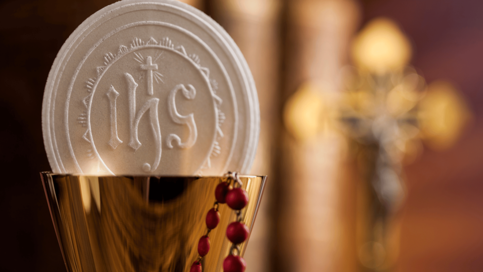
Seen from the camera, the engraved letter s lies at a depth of 17.5 cm.
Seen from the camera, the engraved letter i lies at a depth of 16.9 cm.
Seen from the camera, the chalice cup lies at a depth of 15.5 cm.
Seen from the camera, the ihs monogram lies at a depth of 17.2 cm.
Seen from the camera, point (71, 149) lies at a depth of 16.7 cm.
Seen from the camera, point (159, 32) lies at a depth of 17.4 cm.
